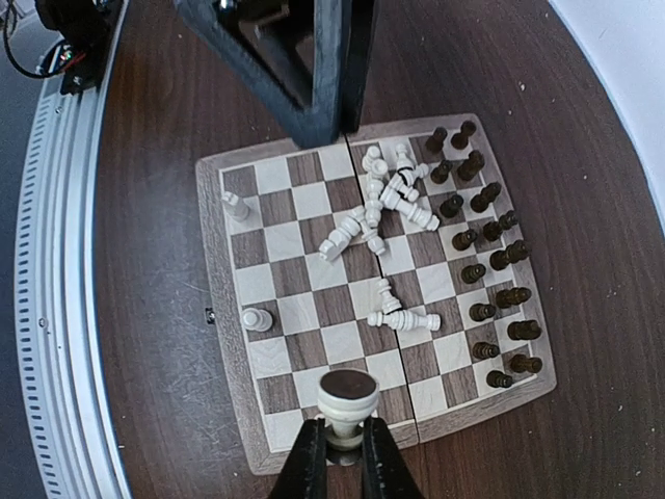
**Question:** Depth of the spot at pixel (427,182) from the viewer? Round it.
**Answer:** Along the camera's viewing axis, the spot at pixel (427,182) is 31 centimeters out.

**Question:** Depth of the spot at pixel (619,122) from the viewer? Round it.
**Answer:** Along the camera's viewing axis, the spot at pixel (619,122) is 38 centimeters out.

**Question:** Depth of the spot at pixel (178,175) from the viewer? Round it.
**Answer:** Along the camera's viewing axis, the spot at pixel (178,175) is 33 centimeters out.

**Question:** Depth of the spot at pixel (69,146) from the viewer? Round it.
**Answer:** Along the camera's viewing axis, the spot at pixel (69,146) is 33 centimeters out.

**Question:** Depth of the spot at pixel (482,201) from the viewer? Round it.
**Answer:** Along the camera's viewing axis, the spot at pixel (482,201) is 29 centimeters out.

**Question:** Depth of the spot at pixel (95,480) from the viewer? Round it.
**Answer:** Along the camera's viewing axis, the spot at pixel (95,480) is 25 centimeters out.

